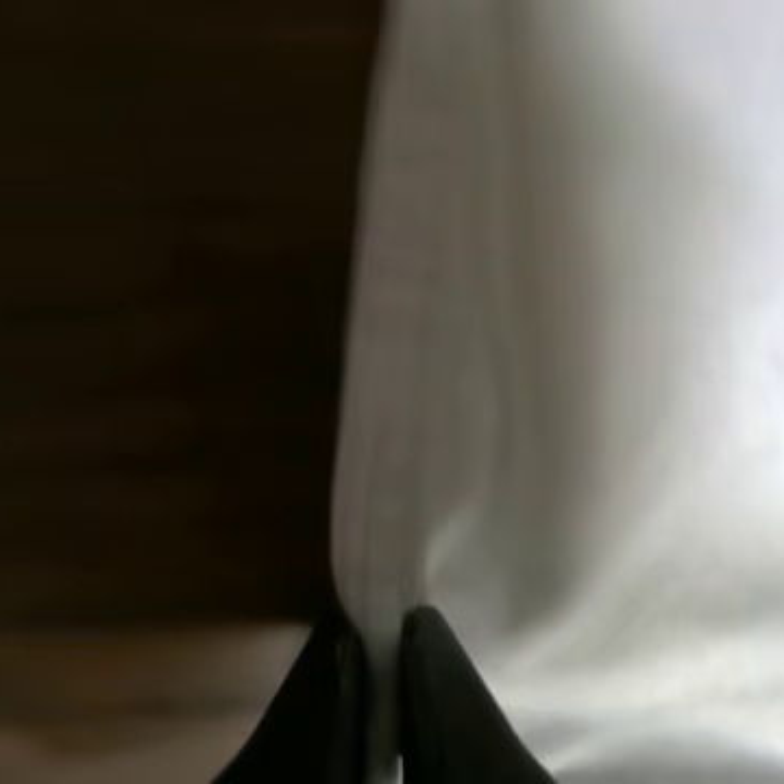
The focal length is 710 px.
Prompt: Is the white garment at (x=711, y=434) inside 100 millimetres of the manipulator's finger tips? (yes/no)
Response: Yes.

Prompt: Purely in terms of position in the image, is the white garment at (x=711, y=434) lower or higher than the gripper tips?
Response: Higher.

